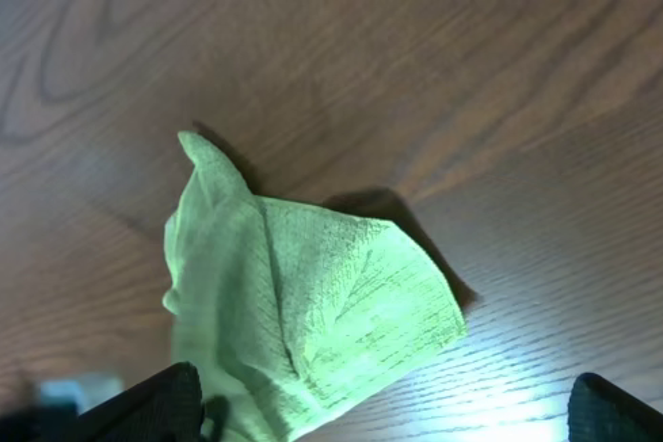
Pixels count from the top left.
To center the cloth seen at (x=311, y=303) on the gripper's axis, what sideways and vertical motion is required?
left 5.3 centimeters, down 9.7 centimeters

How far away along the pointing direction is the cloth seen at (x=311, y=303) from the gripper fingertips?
about 19.3 centimeters

